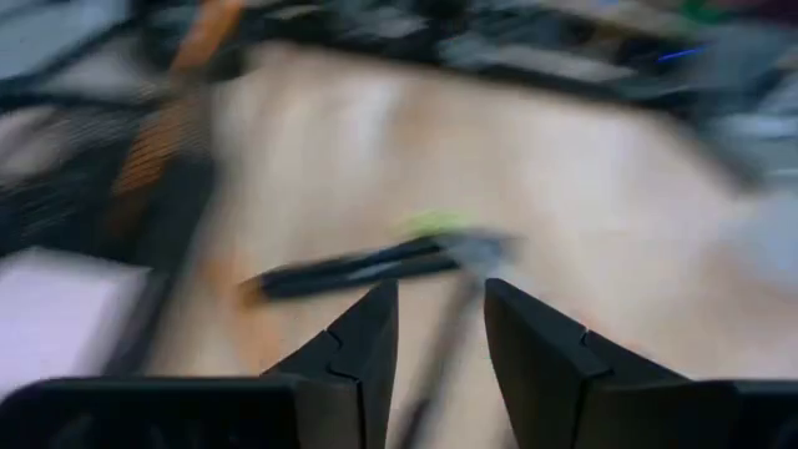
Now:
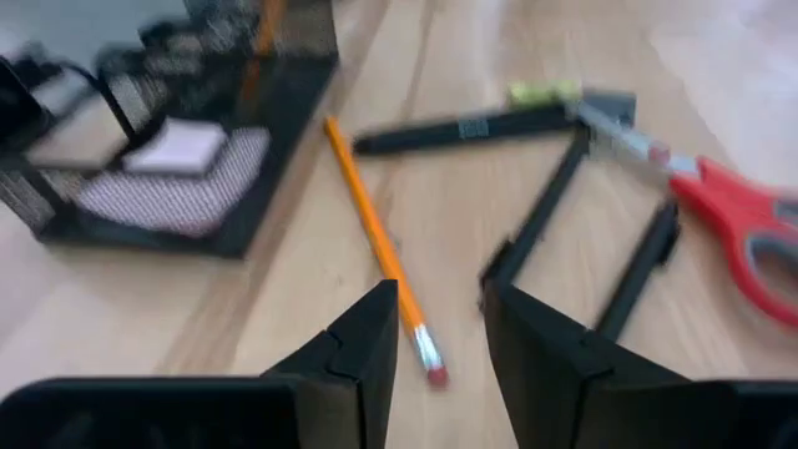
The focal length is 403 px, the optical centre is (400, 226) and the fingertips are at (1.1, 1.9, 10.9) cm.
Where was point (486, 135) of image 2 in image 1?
[374, 277]
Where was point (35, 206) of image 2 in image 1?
out of view
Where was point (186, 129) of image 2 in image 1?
[56, 260]
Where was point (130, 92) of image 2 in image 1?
out of view
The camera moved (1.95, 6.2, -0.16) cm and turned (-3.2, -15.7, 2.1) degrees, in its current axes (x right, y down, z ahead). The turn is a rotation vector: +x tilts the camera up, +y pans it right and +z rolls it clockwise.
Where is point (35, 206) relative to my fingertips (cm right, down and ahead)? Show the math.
Match in image 1: out of view, so can't triangulate
Depth ≈ 18.1 cm
Right of the camera ≈ -16.7 cm
Down from the camera ≈ -0.9 cm
Offset = (right, down, depth) - fingertips = (-16.7, -0.9, 18.1) - (1.1, 1.9, 10.9) = (-17.8, -2.8, 7.2) cm
Between the fingers? no
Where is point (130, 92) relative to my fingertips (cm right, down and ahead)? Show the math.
Match in image 1: out of view, so can't triangulate
Depth ≈ 23.7 cm
Right of the camera ≈ -16.1 cm
Down from the camera ≈ -8.0 cm
Offset = (right, down, depth) - fingertips = (-16.1, -8.0, 23.7) - (1.1, 1.9, 10.9) = (-17.2, -9.9, 12.8) cm
Between the fingers? no
